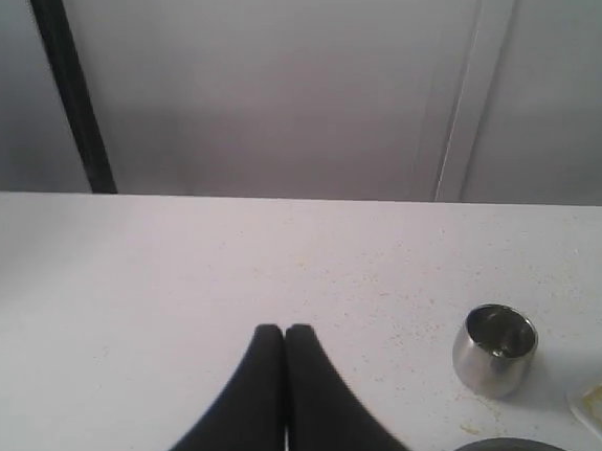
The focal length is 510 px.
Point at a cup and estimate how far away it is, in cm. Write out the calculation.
Pixel: (497, 339)
Edges: (476, 393), (510, 307)
Size in pixels = √((510 − 476)² + (393 − 307)²) = 92 px
Actual size ≈ 9.3 cm
Distance from the camera = focal length × actual size ÷ size in pixels = 510 × 9.3 ÷ 92 = 51.6 cm
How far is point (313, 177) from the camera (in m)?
1.205
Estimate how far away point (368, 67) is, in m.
1.027
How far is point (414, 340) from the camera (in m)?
0.589
